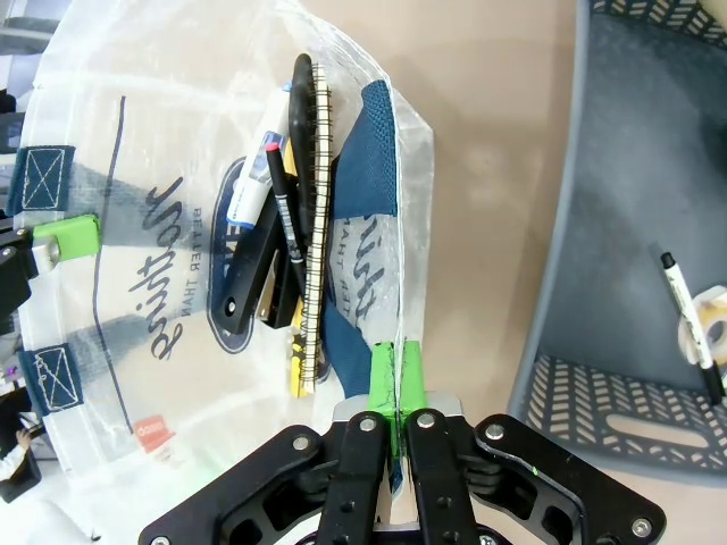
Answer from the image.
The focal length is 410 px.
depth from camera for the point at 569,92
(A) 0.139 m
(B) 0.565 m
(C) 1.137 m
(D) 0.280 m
D
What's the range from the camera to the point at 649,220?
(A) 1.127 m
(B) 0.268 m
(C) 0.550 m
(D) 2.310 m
B
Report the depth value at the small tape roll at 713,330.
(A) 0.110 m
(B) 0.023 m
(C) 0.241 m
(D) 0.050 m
C
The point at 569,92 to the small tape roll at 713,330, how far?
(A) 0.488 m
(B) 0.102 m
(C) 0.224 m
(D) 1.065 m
C
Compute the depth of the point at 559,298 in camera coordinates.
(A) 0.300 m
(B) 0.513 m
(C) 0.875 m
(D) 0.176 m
A
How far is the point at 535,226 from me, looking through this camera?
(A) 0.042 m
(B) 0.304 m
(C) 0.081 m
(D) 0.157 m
B
